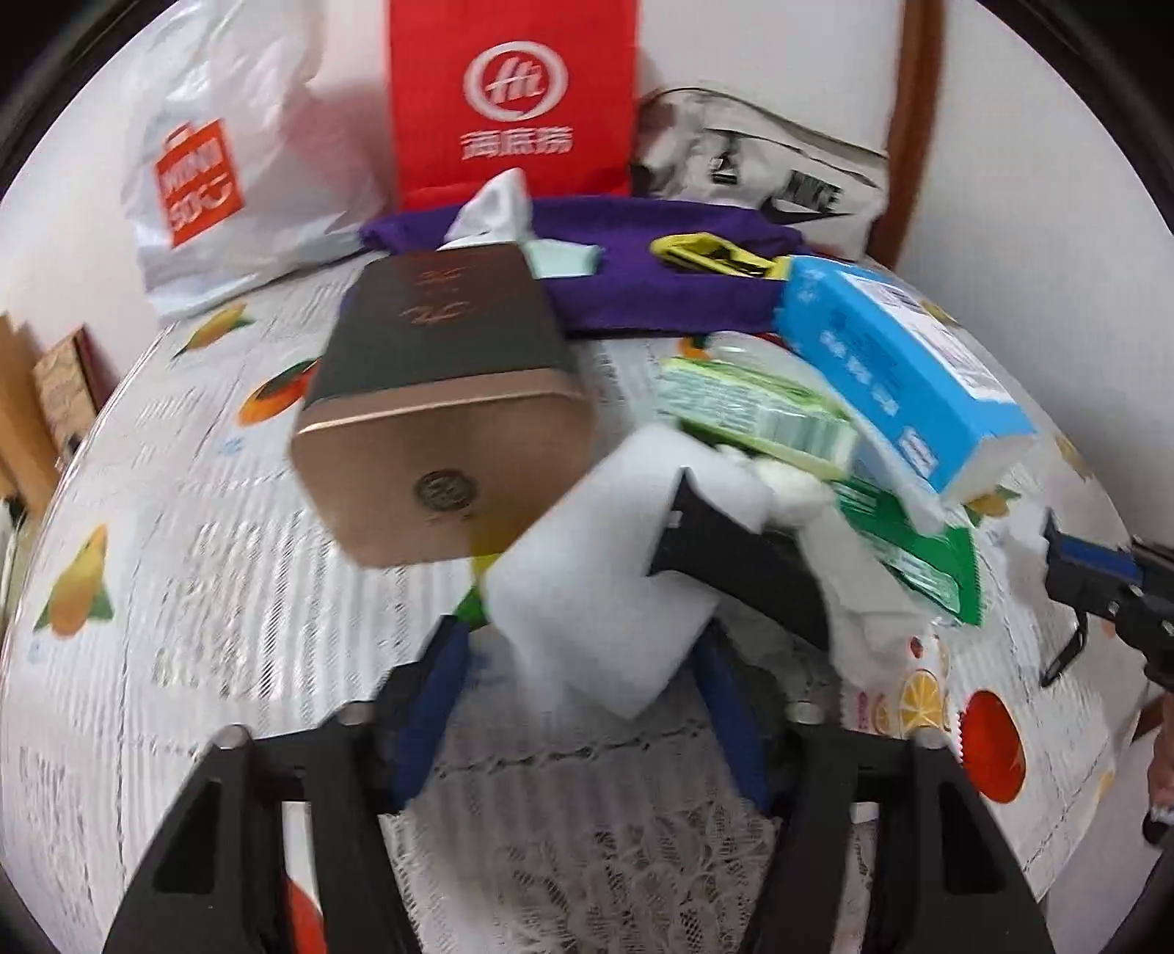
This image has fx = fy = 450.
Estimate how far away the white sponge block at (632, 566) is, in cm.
11.1
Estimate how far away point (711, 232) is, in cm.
36.2
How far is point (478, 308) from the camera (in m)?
0.13
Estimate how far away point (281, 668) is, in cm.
11.3
